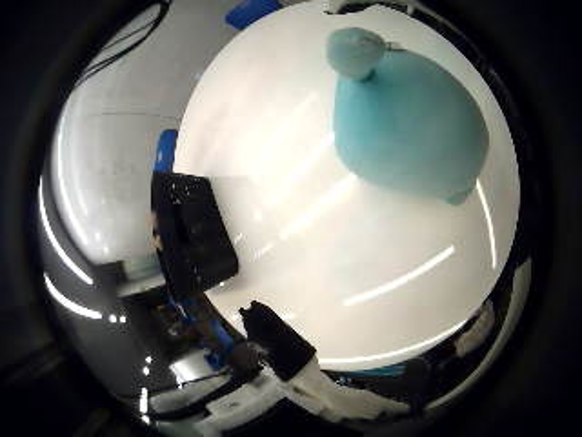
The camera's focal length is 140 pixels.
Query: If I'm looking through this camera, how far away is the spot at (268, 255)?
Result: 9 in
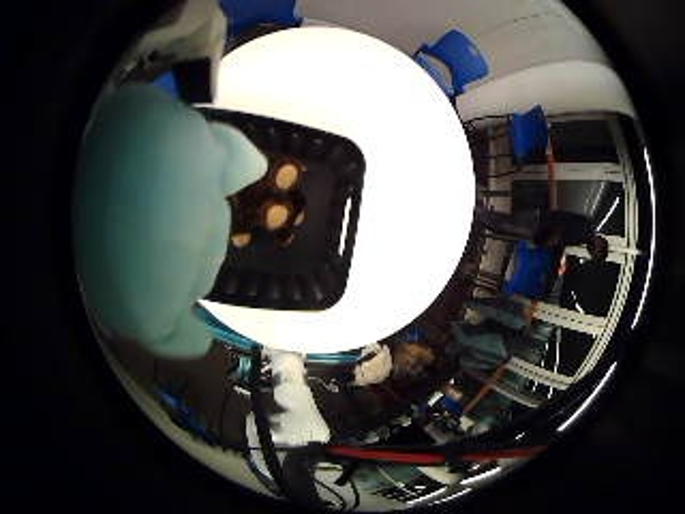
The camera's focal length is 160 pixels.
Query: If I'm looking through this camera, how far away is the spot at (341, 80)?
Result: 14 in
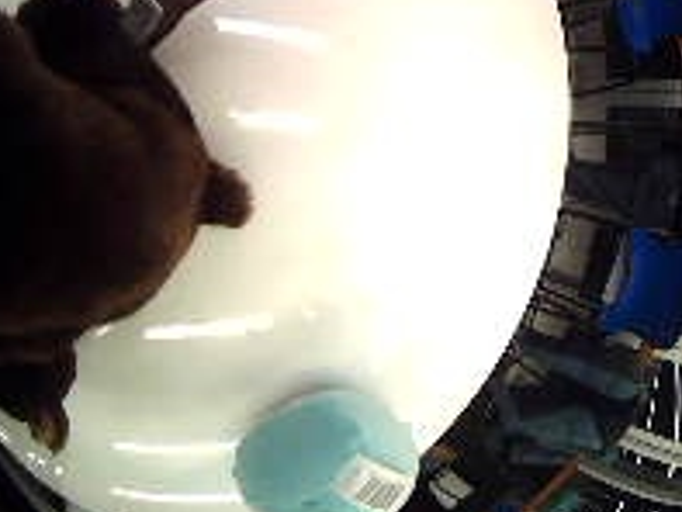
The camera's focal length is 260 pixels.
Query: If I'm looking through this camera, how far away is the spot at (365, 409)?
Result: 6 in
